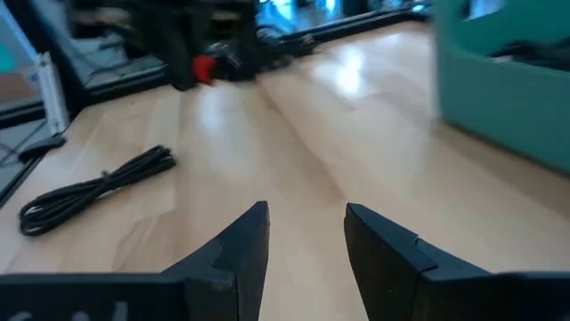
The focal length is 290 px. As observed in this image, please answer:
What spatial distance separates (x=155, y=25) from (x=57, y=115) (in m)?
0.337

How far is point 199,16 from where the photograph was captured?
0.980 ft

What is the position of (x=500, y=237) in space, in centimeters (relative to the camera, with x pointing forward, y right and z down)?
(18.0, 13.6, 4.7)

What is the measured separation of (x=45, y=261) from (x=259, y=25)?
1.743ft

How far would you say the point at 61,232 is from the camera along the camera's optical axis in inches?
10.27

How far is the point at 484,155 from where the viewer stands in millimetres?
244

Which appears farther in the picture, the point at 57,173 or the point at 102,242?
the point at 57,173

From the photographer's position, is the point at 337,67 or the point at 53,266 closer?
the point at 53,266

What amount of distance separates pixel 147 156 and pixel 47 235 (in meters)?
0.111

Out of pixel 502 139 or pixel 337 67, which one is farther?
pixel 337 67

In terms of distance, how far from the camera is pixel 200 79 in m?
0.304

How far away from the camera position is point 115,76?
2.113ft

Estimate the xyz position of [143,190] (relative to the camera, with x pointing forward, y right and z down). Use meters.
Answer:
(0.293, -0.141, 0.028)

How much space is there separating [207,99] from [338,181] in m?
0.310

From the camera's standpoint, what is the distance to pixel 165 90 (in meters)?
0.558

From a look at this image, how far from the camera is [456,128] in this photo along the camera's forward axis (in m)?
0.283

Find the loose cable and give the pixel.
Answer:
[98, 186]

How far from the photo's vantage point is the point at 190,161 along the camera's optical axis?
323mm
